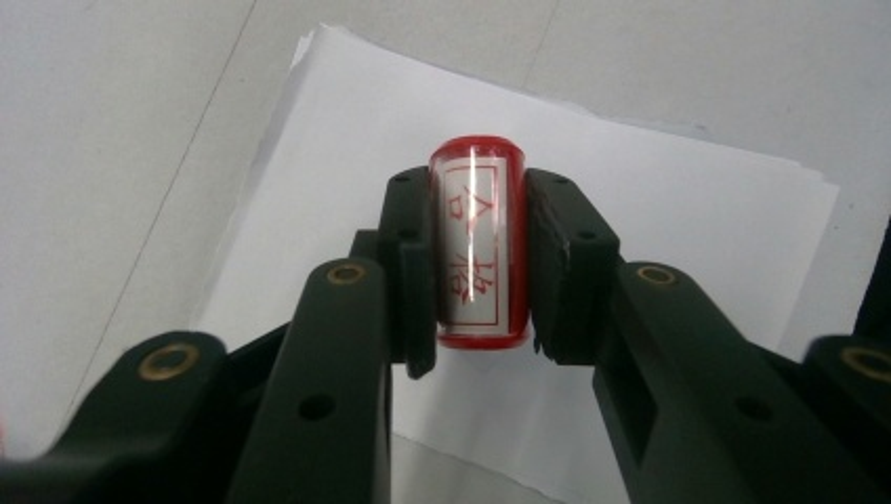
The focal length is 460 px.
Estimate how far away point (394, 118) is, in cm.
13.7
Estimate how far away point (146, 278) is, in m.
0.140
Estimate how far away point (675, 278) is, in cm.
7.9
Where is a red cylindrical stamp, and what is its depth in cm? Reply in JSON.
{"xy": [478, 162], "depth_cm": 10.4}
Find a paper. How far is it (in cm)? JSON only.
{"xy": [715, 211], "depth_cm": 12.6}
